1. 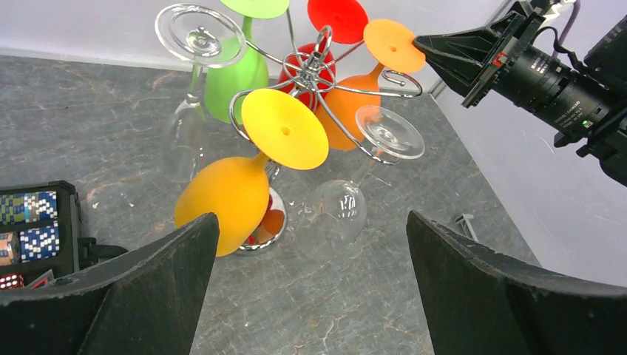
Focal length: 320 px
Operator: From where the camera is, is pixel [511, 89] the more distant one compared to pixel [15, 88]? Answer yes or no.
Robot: No
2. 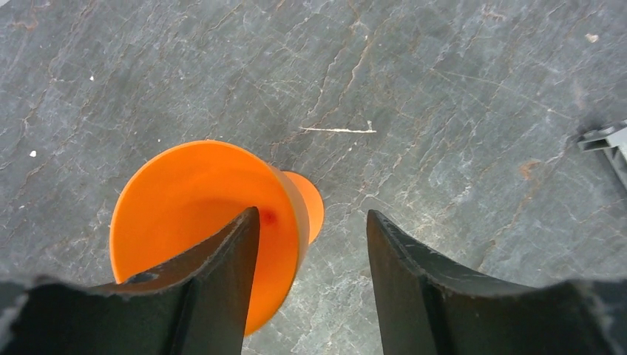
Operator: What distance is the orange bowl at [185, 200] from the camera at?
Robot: 159 mm
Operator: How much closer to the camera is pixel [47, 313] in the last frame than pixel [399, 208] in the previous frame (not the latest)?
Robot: 671 mm
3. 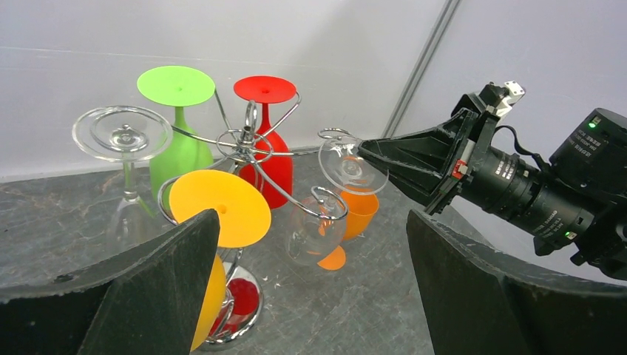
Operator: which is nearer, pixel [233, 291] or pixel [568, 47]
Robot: Pixel [233, 291]
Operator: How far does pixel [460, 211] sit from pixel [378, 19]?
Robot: 570 mm
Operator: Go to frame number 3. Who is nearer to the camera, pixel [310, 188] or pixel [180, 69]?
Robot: Pixel [180, 69]
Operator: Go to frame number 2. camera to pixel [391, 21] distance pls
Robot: 288 mm
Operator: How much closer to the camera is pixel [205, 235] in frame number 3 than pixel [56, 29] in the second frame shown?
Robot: 192 mm
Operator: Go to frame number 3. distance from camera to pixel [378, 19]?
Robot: 804 mm
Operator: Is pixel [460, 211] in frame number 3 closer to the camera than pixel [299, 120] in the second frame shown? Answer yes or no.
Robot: No
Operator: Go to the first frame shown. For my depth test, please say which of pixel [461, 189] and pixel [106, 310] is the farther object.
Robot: Pixel [461, 189]
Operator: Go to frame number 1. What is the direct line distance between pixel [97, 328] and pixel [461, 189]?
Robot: 869 mm
